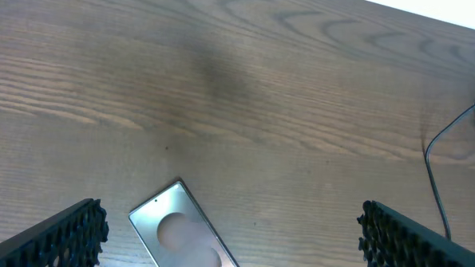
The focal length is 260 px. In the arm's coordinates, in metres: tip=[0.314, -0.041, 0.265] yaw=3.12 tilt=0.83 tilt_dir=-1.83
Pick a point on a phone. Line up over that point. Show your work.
Phone: pixel (180, 238)
Where the gripper would land: (185, 215)
Gap right in the image ≈ -0.003 m
Gap up in the image ≈ -0.028 m
Image right, in the arm's axes = (cos(yaw), sin(yaw)) = (cos(3.12), sin(3.12)) = (-1.000, 0.022)
Image up, in the arm's axes = (-sin(yaw), cos(yaw)) = (-0.022, -1.000)
Move = gap right * image right + gap up * image up = -0.003 * (-1.000, 0.022) + (-0.028) * (-0.022, -1.000) = (0.004, 0.028) m
Goal = tip + move = (0.314, -0.041) + (0.004, 0.028) = (0.318, -0.013) m
Length of the move = sqrt(0.004^2 + 0.028^2) = 0.028 m
Already lined up (within 0.02 m)? 0.028 >= 0.02, so no
